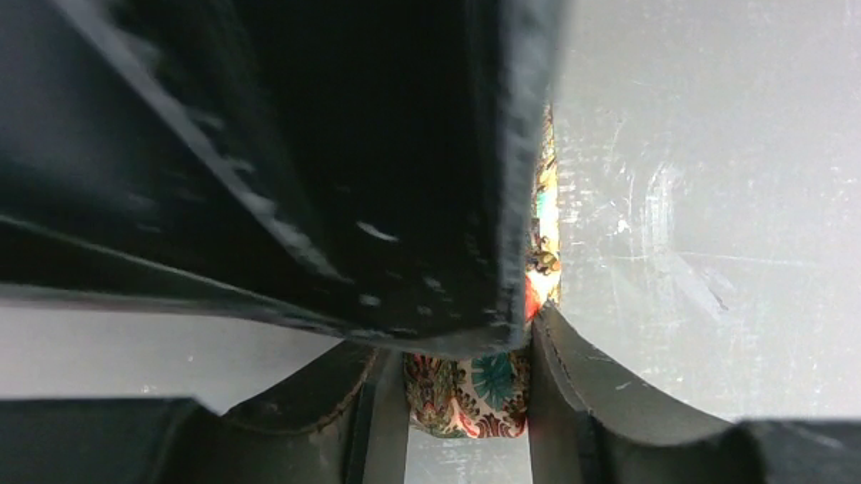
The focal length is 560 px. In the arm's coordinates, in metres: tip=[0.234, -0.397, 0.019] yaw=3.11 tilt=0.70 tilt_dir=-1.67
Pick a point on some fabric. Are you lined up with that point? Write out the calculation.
Fabric: pixel (471, 401)
Spot straight below the gripper: (466, 299)
Gap right in the picture ≈ -0.001 m
Gap up in the picture ≈ -0.015 m
Picture right, in the arm's axes = (cos(yaw), sin(yaw)) = (cos(3.11), sin(3.11)) = (-1.000, 0.032)
Picture up, in the arm's axes = (-sin(yaw), cos(yaw)) = (-0.032, -1.000)
Move = gap right · picture right + gap up · picture up = -0.001 · (-1.000, 0.032) + (-0.015) · (-0.032, -1.000) = (0.001, 0.015) m
Target = tip + move = (0.234, -0.397) + (0.001, 0.015) = (0.235, -0.382) m
Length of the move = √(0.001² + 0.015²) = 0.015 m
Lined up (within 0.02 m)? 0.015 < 0.02, so yes
